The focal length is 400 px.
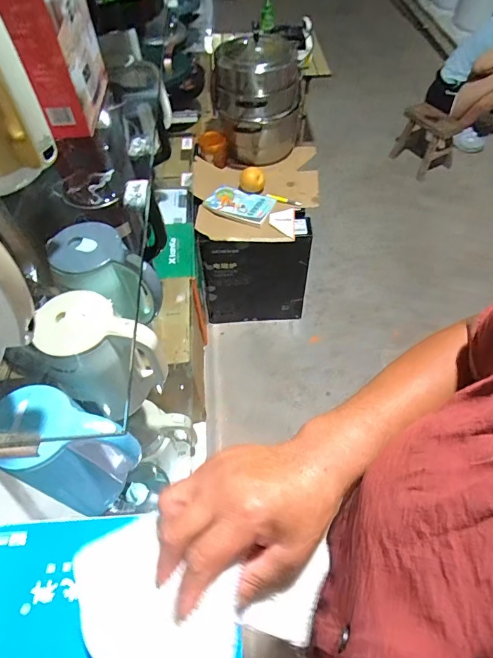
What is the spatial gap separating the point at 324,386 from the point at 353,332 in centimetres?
23.5

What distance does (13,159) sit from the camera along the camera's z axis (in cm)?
57.9

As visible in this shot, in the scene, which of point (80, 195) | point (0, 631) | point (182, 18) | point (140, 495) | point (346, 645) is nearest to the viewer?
point (346, 645)

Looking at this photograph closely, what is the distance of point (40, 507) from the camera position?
0.50 metres

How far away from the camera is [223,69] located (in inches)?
50.29

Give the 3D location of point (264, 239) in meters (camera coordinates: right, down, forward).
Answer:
(0.057, -0.285, 1.280)

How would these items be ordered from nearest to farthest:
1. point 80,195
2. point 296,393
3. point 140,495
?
point 80,195 < point 140,495 < point 296,393

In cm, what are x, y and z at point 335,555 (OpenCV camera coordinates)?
(6.5, 16.6, 29.5)

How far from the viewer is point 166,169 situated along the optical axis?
1.36 meters

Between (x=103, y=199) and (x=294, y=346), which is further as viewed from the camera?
(x=294, y=346)

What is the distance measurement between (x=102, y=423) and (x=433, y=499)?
17.63 inches

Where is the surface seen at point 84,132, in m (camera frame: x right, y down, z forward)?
(-0.276, -0.334, 0.686)

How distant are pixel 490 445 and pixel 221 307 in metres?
1.38

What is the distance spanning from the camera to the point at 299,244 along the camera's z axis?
4.186 ft

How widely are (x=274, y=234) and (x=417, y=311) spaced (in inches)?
28.49

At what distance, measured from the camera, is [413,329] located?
60.14 inches

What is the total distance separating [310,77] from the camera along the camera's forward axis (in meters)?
1.78

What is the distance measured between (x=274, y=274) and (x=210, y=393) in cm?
49.0

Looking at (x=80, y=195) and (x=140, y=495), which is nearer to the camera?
(x=80, y=195)

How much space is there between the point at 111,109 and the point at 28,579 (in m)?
1.05

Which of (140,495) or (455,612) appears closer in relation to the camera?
(455,612)

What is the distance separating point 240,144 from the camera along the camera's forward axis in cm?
144.3

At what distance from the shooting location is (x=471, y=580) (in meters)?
0.18
